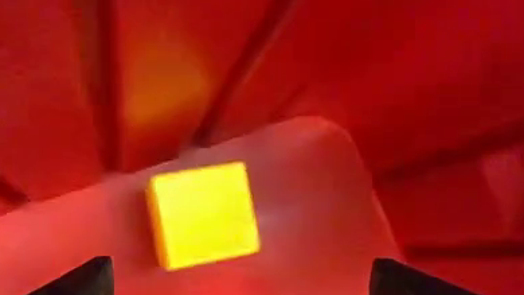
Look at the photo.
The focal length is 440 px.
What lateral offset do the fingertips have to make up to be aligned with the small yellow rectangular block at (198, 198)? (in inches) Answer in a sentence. For the fingers to line up with the small yellow rectangular block at (198, 198), the hand should shift 0.5 inches left.
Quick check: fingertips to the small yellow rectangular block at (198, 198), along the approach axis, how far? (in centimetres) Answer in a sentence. The forward offset of the small yellow rectangular block at (198, 198) from the gripper's fingertips along the gripper's axis is 3.0 centimetres.
